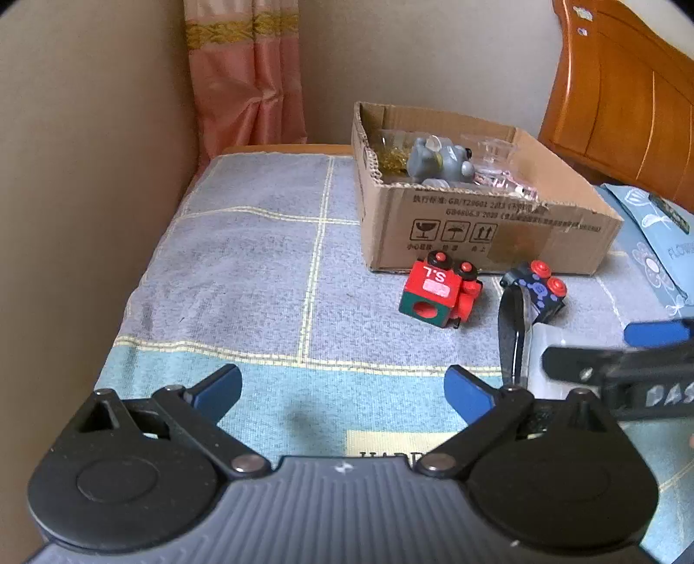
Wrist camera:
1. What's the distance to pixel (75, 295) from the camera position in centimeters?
34.5
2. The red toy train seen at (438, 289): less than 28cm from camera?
Yes.
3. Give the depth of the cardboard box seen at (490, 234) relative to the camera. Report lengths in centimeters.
22.5
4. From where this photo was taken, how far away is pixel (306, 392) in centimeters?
18.1
